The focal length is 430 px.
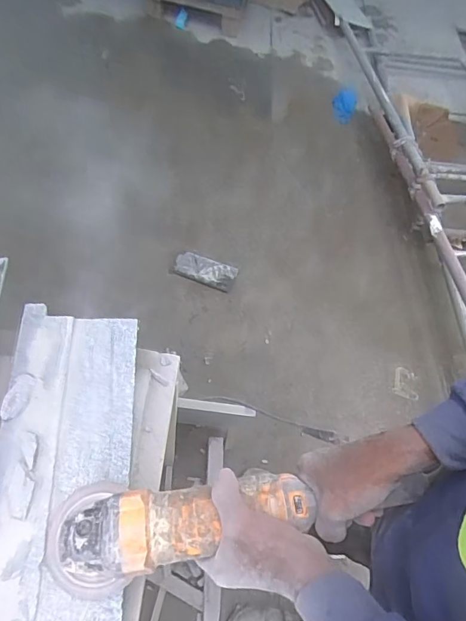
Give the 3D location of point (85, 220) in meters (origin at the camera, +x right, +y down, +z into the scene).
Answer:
(-0.555, -0.340, 1.623)

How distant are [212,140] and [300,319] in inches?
37.10

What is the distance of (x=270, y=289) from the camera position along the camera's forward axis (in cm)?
159.8

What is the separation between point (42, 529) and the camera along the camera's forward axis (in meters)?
0.47

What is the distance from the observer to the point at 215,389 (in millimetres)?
1381

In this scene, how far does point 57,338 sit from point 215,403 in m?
0.39

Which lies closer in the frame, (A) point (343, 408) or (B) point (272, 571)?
(B) point (272, 571)

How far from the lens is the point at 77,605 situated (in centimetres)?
44.3

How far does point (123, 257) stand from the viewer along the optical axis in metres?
1.64

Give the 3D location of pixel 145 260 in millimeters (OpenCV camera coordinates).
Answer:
(-327, -188, 1615)

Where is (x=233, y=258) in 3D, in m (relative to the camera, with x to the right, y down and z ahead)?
(0.003, -0.192, 1.605)

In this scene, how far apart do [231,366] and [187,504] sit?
3.347 feet

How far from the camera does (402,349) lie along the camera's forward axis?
152.0 cm

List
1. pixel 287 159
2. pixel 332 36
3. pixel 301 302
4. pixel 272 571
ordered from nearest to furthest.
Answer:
1. pixel 272 571
2. pixel 301 302
3. pixel 287 159
4. pixel 332 36

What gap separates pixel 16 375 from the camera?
1.769 feet

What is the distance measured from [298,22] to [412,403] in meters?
2.11

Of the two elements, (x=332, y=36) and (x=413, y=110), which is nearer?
(x=413, y=110)

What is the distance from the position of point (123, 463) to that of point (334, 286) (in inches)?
52.15

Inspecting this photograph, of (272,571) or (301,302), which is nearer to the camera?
(272,571)

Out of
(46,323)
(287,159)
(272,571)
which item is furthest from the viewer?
(287,159)

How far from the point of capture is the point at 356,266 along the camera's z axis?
1.73 meters

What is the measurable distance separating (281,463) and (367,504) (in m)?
0.96

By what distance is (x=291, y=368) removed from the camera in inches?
56.48
